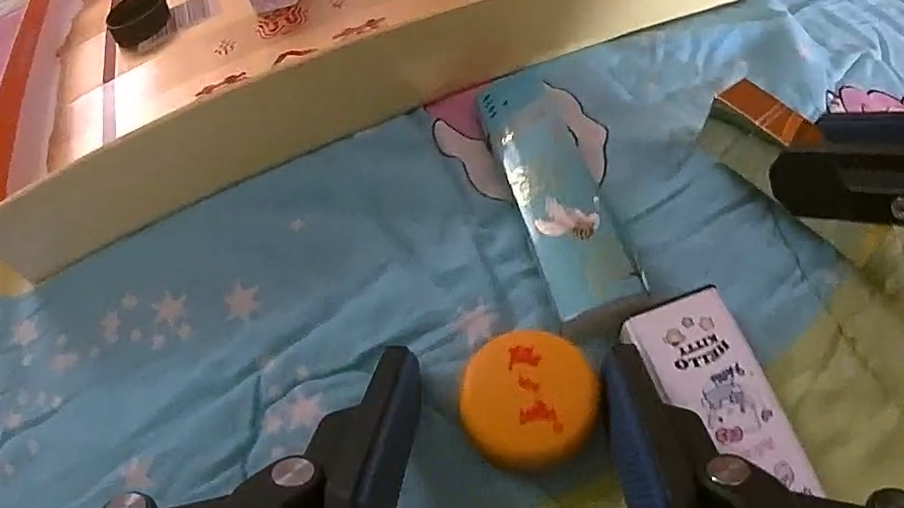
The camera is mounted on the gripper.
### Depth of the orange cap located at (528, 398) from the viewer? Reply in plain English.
The estimated depth of the orange cap located at (528, 398) from the camera is 11.2 centimetres.

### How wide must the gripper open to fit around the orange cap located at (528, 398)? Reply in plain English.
The width across the orange cap located at (528, 398) works out to 2.8 centimetres.

